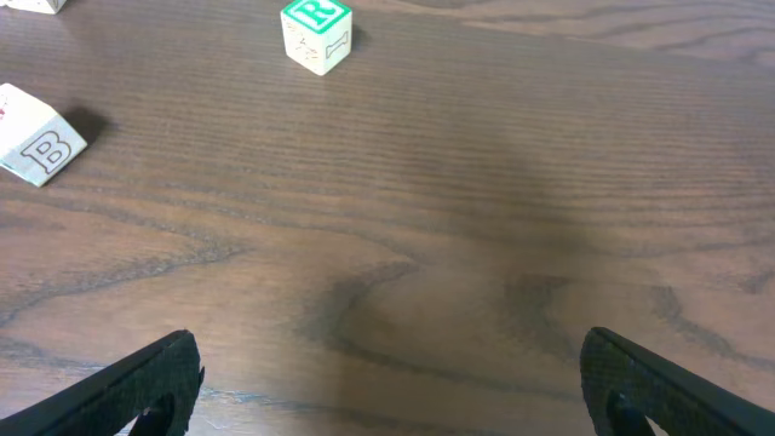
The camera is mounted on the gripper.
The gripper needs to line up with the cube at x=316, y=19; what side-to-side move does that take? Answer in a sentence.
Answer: It comes to 3.9 cm to the left.
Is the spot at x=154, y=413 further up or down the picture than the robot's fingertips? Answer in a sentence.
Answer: The spot at x=154, y=413 is further down in the picture.
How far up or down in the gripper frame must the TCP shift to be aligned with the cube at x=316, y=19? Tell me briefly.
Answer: 8.0 cm up relative to the gripper axis.
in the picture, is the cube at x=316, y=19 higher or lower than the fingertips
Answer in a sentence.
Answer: In the picture, the cube at x=316, y=19 appears higher than the fingertips.
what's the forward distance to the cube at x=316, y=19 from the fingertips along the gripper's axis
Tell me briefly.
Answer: 17.2 cm.
